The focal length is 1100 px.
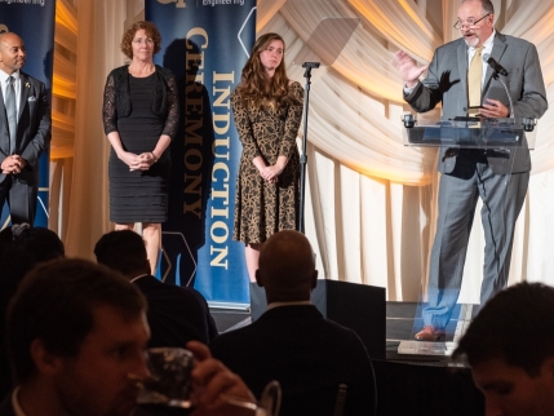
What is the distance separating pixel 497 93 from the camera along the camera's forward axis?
5304mm

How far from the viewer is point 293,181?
6.77 m

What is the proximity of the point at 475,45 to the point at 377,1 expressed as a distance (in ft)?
8.21

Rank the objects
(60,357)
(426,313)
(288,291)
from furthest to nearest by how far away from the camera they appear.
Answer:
(426,313) > (288,291) > (60,357)

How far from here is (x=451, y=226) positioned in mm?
5221

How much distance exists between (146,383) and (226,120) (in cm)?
587

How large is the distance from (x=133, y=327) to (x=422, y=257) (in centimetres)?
645

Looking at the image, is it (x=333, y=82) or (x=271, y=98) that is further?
(x=333, y=82)

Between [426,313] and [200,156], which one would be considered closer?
[426,313]

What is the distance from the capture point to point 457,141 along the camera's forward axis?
15.9 feet

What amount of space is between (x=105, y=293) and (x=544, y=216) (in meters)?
6.62

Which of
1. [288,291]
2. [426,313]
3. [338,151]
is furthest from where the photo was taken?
[338,151]

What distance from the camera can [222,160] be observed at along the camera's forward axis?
7345mm

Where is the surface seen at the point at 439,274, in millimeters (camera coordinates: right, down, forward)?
(761, 311, 5151)

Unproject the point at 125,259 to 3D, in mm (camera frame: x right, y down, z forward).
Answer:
(-519, 175, 3801)

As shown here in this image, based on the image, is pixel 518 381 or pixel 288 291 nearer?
pixel 518 381

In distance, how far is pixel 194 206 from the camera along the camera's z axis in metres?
7.43

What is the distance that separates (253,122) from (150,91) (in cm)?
76

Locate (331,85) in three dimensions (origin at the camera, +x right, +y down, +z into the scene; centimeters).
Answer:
(39, -88, 792)

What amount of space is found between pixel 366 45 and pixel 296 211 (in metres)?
1.66

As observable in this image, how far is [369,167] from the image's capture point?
25.9 ft

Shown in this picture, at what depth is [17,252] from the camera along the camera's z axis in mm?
2300

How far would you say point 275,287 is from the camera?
321 cm
